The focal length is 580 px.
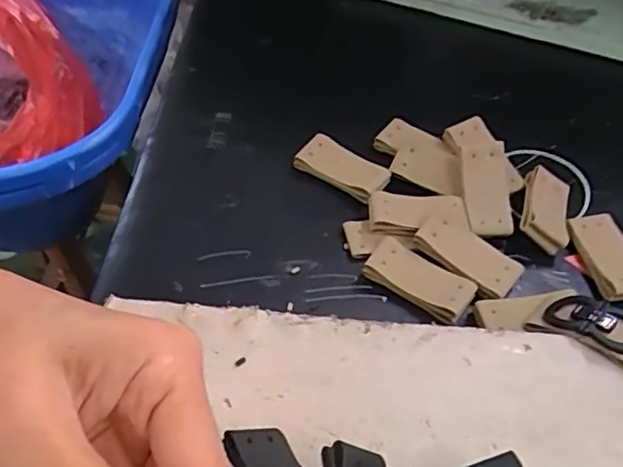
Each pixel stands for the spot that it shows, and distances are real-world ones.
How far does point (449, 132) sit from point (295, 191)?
11.7 centimetres

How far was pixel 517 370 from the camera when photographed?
0.300 m

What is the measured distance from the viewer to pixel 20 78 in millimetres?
713

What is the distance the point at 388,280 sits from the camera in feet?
1.162

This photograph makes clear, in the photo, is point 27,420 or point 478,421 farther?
point 478,421

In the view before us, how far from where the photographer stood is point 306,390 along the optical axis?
0.912 ft

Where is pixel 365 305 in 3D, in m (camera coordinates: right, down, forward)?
(0.032, 0.045, 0.353)

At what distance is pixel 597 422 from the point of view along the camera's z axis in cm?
28.2

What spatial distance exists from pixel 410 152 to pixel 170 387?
0.311 metres

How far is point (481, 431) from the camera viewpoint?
27.3 cm

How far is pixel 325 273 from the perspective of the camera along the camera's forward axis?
363 mm

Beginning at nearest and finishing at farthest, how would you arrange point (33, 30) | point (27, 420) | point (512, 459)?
1. point (27, 420)
2. point (512, 459)
3. point (33, 30)

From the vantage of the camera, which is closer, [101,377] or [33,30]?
[101,377]

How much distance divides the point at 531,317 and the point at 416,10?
37.2cm

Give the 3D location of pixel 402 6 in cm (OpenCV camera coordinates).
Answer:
(8.6, -21.6, 60.3)

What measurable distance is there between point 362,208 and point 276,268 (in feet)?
0.257

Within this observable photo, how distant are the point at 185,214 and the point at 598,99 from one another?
41.9 cm

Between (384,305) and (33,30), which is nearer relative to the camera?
(384,305)

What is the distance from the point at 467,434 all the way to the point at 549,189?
0.678ft

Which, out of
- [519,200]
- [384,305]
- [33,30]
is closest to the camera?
[384,305]

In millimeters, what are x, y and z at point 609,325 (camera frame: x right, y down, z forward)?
(155, 50, 315)

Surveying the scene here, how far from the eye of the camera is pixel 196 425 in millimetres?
145

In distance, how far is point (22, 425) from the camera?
12.9 centimetres
